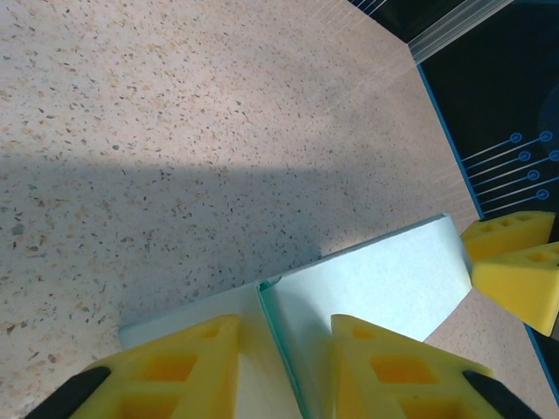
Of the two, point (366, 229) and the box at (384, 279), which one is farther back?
I think point (366, 229).
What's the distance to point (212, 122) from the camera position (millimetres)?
That's 238 millimeters.
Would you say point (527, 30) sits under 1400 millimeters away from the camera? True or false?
True
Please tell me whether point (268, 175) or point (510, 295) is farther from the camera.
Point (268, 175) lies farther out.
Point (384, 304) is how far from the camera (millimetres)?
119 millimeters.
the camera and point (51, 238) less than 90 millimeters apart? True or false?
False
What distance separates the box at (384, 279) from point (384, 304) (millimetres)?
Approximately 10 millimeters.
